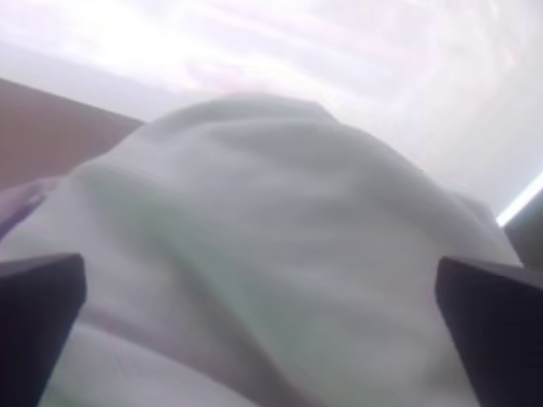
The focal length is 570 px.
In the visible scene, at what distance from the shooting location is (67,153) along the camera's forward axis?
0.376 metres

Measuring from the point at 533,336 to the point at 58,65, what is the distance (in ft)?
2.163

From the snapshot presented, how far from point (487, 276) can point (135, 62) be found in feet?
1.943

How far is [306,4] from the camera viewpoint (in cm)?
54.2

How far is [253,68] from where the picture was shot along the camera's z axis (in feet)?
2.012

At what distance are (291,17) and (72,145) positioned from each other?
0.919ft

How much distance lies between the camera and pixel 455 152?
0.679m

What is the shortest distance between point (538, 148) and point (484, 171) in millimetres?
79

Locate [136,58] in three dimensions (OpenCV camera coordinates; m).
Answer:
(-0.153, -0.161, 0.620)

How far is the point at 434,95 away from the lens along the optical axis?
24.17 inches

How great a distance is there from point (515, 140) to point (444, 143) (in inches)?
3.58

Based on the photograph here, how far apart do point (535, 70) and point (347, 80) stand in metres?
0.212

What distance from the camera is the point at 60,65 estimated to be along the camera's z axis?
63.7cm

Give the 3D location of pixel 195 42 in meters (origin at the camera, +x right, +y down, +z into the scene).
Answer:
(-0.082, -0.172, 0.593)

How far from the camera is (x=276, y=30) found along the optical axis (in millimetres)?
570

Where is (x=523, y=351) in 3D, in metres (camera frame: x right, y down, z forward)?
(0.037, 0.023, 0.078)

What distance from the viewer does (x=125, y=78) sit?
2.112 feet

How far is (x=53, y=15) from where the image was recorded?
0.582 metres
